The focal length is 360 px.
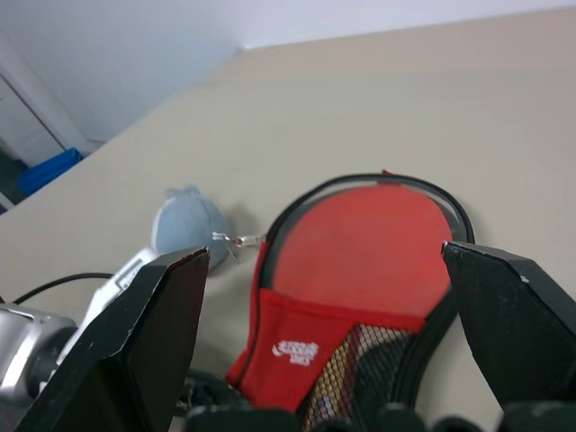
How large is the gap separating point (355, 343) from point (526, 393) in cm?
17.4

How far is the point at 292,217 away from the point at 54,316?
0.693ft

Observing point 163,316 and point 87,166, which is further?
point 87,166

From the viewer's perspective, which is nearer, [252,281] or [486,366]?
[486,366]

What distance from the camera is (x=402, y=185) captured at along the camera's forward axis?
1.091 ft

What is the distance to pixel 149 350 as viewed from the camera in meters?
0.064

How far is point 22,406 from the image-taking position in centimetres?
21.8

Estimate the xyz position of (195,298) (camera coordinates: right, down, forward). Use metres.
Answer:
(-0.023, 0.021, 0.091)

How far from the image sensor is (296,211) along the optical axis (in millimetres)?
354

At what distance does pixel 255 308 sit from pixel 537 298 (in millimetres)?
231

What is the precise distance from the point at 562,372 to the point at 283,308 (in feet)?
0.721

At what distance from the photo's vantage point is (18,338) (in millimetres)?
227

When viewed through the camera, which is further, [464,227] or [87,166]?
[87,166]

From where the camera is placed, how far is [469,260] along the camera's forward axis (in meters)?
0.089

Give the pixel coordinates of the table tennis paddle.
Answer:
(370, 247)

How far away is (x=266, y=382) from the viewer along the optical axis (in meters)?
0.238

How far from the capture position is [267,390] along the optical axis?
0.768ft

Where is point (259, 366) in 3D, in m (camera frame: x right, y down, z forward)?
(-0.017, 0.105, 0.246)
